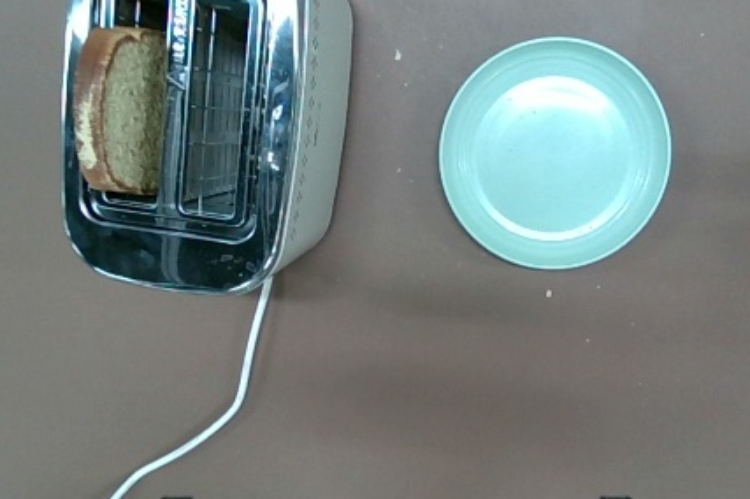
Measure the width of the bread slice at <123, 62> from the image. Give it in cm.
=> 6 cm.
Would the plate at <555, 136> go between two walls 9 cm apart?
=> No.
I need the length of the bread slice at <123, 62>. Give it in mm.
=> 99 mm.
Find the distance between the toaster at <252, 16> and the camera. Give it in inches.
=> 17 in.
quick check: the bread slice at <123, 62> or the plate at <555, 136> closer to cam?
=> The bread slice.
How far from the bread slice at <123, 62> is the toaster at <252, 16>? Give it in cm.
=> 8 cm.
